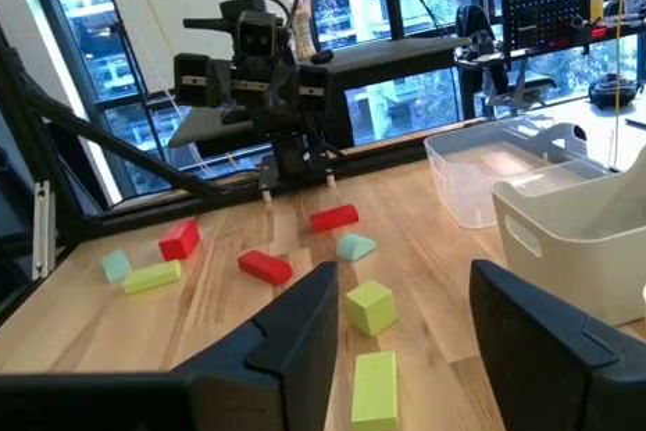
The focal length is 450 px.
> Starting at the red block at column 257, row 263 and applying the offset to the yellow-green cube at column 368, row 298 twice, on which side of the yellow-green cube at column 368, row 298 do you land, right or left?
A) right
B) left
A
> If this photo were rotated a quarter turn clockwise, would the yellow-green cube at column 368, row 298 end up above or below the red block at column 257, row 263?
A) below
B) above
A
